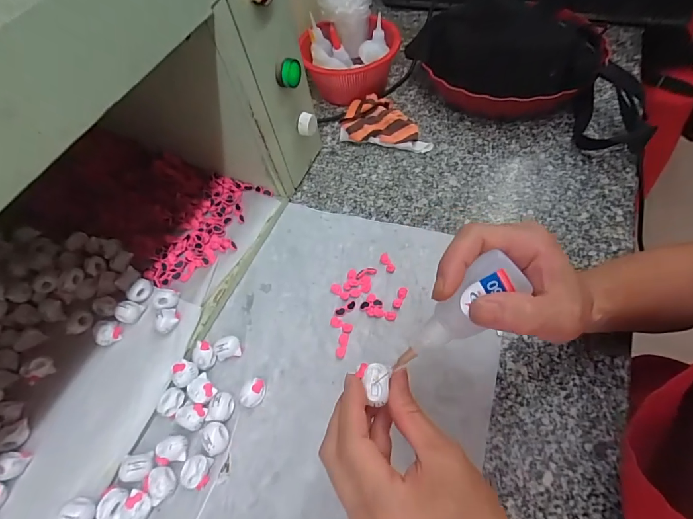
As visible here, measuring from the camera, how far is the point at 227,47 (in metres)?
0.316

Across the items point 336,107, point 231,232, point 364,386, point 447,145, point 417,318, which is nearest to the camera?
point 364,386

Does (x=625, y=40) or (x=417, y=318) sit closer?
(x=417, y=318)

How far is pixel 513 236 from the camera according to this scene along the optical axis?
206 millimetres

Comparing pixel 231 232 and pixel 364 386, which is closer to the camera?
pixel 364 386

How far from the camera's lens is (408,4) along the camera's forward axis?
701 mm

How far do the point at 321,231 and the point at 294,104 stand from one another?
148 mm

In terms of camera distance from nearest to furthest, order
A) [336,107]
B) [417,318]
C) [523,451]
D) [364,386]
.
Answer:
[364,386], [523,451], [417,318], [336,107]

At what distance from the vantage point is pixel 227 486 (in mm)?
321

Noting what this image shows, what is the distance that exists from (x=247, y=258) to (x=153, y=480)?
0.226m

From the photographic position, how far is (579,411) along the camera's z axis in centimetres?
31.9

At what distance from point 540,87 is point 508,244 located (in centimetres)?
39.2

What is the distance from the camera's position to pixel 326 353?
0.370m

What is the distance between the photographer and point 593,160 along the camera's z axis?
1.522ft

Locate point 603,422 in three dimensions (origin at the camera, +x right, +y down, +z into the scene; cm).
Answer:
(21.9, 13.9, 31.2)

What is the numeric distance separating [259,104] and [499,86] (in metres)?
0.321

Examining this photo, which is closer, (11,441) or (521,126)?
(11,441)

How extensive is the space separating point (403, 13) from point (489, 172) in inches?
16.99

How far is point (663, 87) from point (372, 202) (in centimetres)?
90.4

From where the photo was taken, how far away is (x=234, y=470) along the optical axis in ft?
1.077

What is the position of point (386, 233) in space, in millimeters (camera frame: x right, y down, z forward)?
(48, -32, 440)

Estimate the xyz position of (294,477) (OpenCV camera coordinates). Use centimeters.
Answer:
(-4.4, 18.6, 31.9)

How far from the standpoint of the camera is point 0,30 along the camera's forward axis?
0.177m
